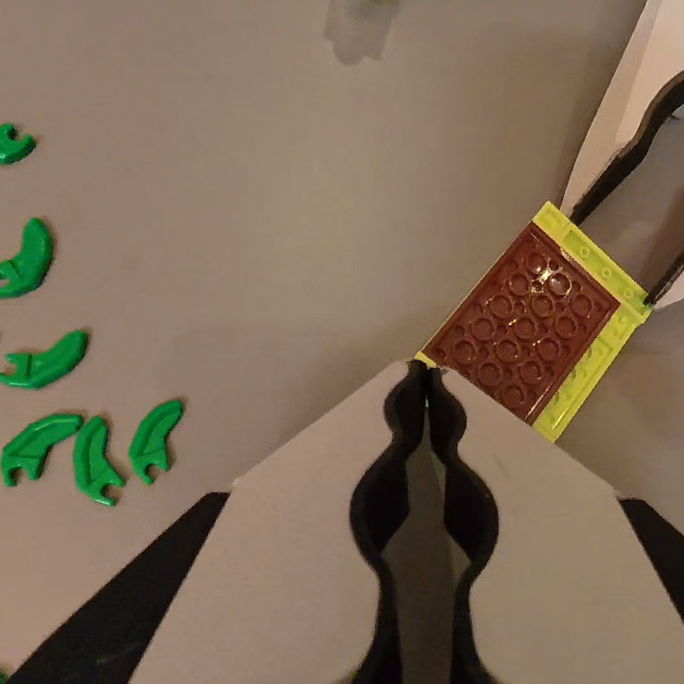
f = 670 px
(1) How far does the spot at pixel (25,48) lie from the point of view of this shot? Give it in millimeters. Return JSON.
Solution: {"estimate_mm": 182}
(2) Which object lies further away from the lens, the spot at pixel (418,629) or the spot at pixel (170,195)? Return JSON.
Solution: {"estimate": "spot at pixel (170,195)"}
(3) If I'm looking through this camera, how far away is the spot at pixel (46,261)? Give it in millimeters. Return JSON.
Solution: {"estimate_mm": 163}
